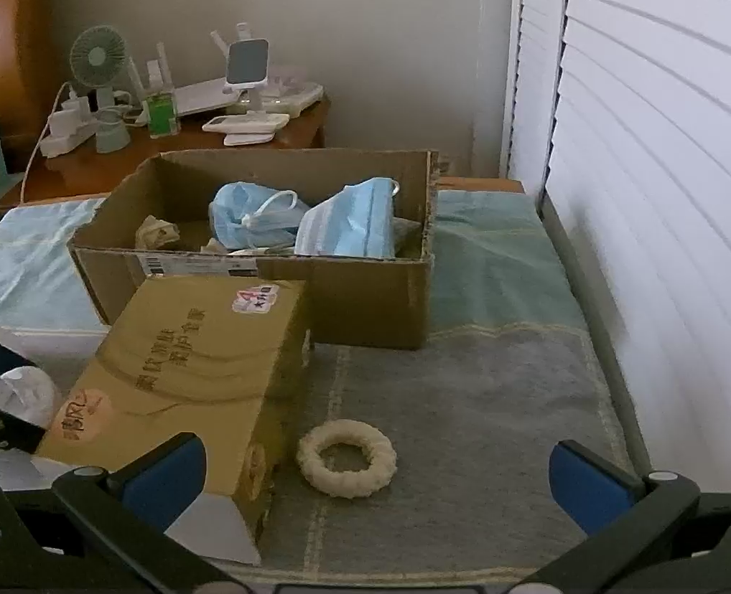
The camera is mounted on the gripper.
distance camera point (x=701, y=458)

~20 centimeters

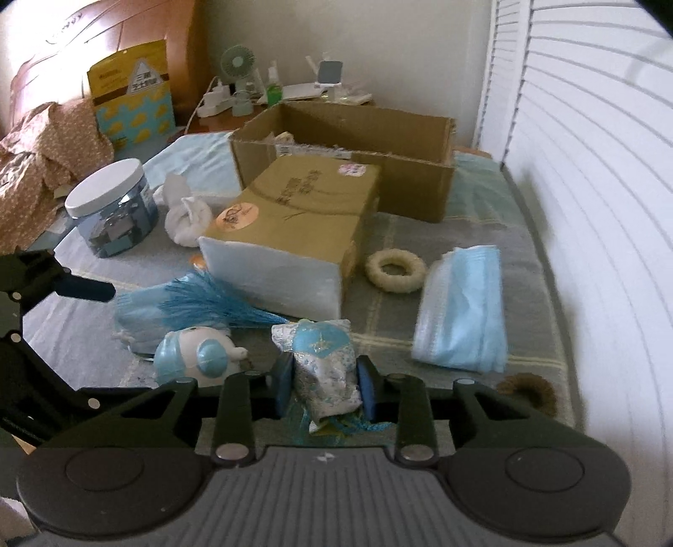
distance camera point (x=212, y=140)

~48 centimeters

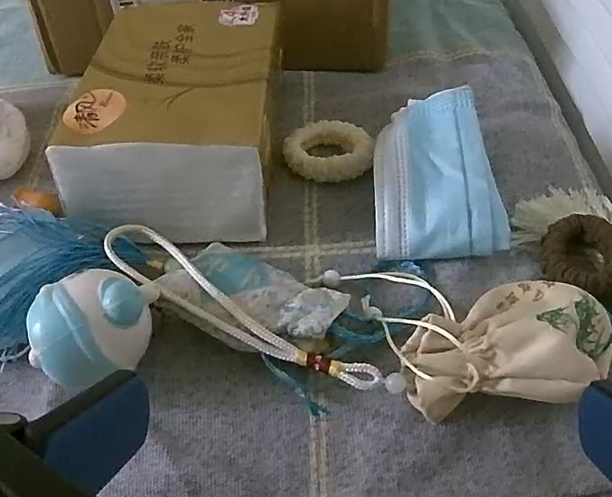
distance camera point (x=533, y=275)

~30 centimeters

